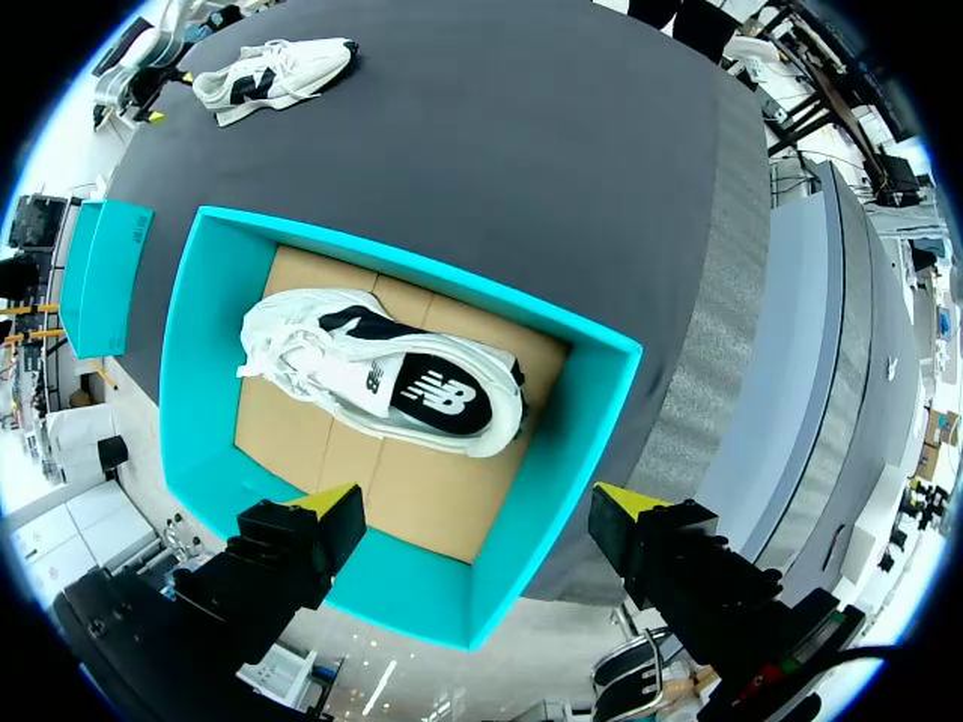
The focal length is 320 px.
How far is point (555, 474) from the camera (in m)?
0.221
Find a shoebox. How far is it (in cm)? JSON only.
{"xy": [462, 527], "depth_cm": 33.3}
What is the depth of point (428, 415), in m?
0.263
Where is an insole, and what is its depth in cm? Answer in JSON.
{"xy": [437, 391], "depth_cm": 26.7}
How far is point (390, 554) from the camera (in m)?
0.306
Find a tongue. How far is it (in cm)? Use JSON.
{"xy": [358, 382], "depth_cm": 22.4}
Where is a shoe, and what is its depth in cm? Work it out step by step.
Pixel: (393, 379)
Opposite edges: (358, 429), (402, 323)
Size in the image = √((402 − 358)² + (429 − 323)²) = 115 px
Actual size ≈ 8.7 cm
Distance from the camera = focal length × actual size / size in the image = 320 × 8.7 / 115 = 24.2 cm
